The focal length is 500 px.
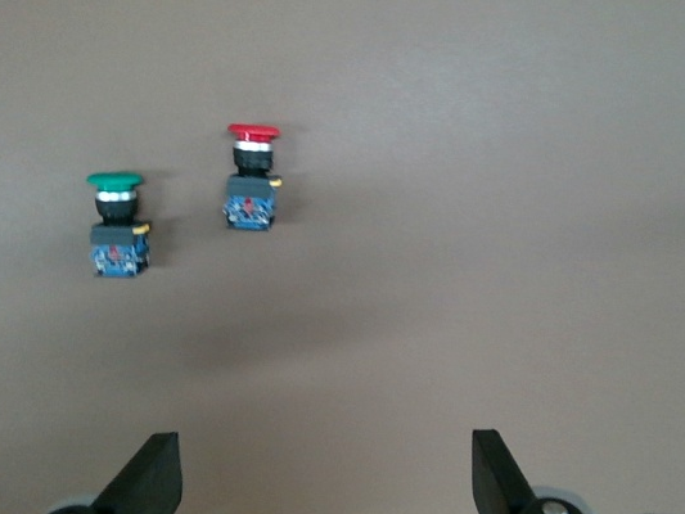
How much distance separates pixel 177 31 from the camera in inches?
15.05

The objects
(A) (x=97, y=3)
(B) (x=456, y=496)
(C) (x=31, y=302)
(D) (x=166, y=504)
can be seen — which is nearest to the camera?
(D) (x=166, y=504)

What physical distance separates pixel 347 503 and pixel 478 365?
0.18m

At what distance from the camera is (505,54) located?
1.257ft

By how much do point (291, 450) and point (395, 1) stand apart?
0.39 meters

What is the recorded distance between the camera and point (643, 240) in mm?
411

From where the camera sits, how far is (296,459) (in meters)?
0.45

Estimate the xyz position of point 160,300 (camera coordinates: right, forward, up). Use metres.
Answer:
(-0.154, 0.423, -0.036)

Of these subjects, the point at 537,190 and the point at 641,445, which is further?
the point at 641,445

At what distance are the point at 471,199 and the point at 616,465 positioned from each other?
28.9cm

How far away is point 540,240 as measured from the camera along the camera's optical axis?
1.350 ft

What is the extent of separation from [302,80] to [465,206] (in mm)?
165

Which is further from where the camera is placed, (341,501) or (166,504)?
(341,501)

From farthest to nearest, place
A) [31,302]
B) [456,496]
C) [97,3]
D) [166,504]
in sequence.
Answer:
1. [456,496]
2. [31,302]
3. [97,3]
4. [166,504]

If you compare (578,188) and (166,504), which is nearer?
(166,504)

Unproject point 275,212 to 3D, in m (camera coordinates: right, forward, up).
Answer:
(-0.054, 0.408, 0.036)

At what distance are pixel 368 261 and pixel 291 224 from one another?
71 mm

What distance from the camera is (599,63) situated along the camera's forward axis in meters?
0.38

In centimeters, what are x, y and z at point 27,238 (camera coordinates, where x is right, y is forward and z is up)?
(-25.8, 41.3, 1.5)

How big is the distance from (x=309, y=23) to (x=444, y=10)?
104 millimetres

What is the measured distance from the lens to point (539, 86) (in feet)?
1.27

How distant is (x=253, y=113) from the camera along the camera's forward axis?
394mm

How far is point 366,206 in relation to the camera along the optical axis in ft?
1.34
